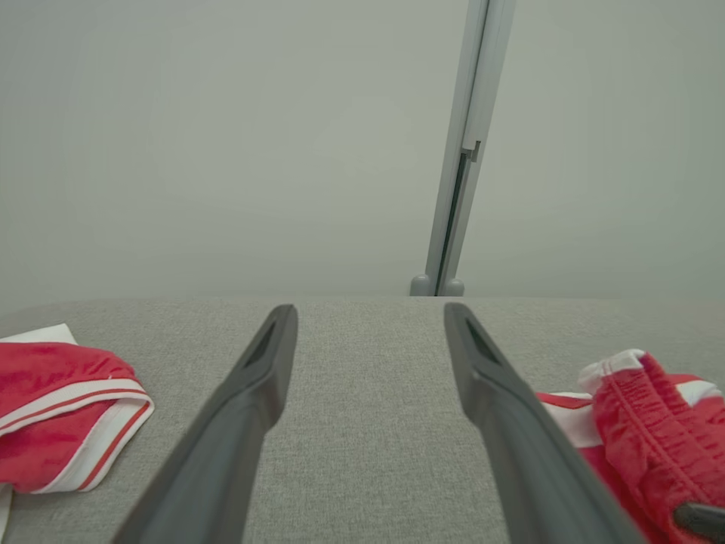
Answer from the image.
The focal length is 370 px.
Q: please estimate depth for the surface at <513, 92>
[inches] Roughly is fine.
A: 24 in
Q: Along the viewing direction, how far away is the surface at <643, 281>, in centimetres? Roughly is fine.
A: 77 cm
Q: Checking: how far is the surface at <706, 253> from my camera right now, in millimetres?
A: 748 mm
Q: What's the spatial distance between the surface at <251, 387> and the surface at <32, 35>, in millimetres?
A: 729 mm
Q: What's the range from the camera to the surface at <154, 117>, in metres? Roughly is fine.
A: 0.59 m
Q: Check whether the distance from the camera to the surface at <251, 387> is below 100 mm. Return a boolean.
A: true
